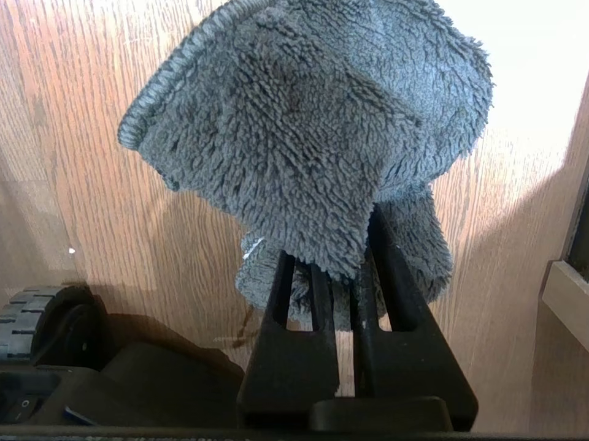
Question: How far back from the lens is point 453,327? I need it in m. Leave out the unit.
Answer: 0.47

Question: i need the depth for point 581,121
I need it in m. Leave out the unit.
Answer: 0.36

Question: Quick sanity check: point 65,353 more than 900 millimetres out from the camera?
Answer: Nope

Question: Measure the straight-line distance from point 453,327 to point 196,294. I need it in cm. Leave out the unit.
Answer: 34

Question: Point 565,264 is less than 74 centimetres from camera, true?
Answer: Yep

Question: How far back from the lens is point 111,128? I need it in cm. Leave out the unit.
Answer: 47

